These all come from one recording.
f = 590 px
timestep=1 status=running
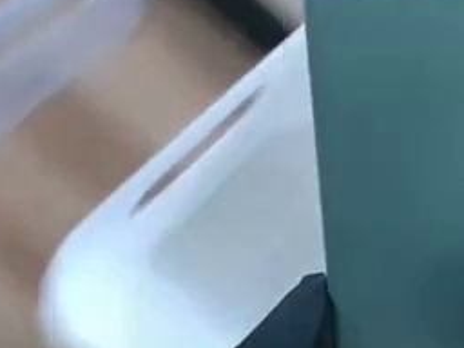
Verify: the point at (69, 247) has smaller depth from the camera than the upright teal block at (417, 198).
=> no
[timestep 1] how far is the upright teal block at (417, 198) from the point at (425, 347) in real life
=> 0.026 metres
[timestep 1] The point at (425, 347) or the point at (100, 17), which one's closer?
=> the point at (425, 347)
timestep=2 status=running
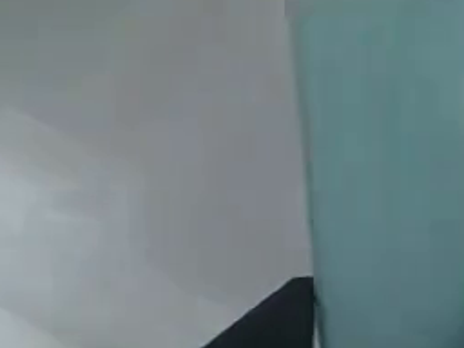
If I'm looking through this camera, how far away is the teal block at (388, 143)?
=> 0.093 metres
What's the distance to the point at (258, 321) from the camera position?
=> 0.086 metres
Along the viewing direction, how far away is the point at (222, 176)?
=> 0.157 metres
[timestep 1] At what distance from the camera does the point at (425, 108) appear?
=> 0.076 metres
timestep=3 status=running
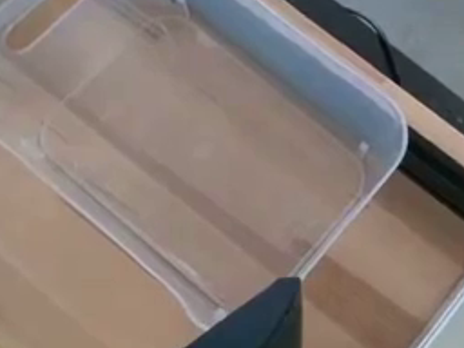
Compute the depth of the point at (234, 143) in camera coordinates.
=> 0.374 metres
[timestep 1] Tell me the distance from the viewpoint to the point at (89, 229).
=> 0.174 metres
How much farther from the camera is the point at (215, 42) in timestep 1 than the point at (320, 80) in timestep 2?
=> 0.195 metres
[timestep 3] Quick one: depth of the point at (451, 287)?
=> 0.333 metres
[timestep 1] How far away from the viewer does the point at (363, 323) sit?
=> 0.090 metres
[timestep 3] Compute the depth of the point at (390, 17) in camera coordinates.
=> 1.313 metres
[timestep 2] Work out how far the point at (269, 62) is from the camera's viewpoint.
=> 0.154 metres
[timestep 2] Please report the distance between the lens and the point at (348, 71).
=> 0.093 metres
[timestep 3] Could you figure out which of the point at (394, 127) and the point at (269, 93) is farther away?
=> the point at (269, 93)
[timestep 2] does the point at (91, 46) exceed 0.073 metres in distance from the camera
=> yes
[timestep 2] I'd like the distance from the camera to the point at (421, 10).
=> 0.091 metres
